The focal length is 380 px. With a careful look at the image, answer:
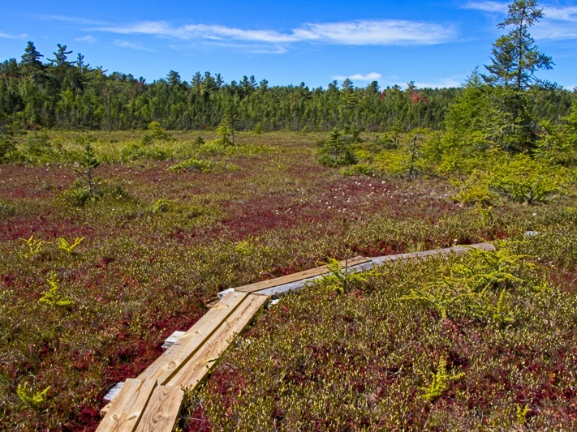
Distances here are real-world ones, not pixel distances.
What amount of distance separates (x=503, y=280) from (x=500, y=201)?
294 inches

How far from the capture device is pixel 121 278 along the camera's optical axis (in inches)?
276

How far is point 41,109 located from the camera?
210 feet

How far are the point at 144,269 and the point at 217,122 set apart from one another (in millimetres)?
75265

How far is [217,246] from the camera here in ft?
28.9

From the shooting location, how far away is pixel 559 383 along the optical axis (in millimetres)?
3990

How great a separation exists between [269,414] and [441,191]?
547 inches

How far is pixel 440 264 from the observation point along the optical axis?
24.3 ft

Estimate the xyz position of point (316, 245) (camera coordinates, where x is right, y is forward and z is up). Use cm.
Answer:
(67, 892, -71)

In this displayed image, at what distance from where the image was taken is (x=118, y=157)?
82.8 ft

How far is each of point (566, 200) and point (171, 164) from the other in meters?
19.9

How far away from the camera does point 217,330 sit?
5.39m

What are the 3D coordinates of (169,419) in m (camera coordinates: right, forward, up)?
(-1.15, 3.63, -1.97)

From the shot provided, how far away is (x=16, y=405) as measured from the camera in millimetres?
3824

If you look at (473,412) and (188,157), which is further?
(188,157)

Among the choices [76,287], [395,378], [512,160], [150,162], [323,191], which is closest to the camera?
[395,378]

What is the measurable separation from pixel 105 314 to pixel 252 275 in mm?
2706

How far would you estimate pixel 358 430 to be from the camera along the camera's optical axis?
3.48 meters

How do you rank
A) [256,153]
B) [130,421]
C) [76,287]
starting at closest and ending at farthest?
[130,421], [76,287], [256,153]

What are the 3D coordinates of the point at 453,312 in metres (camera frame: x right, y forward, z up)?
(2.35, 5.43, -1.38)

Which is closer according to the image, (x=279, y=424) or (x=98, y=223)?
(x=279, y=424)

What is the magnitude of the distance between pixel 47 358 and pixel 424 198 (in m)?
12.8

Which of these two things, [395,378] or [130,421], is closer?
[130,421]
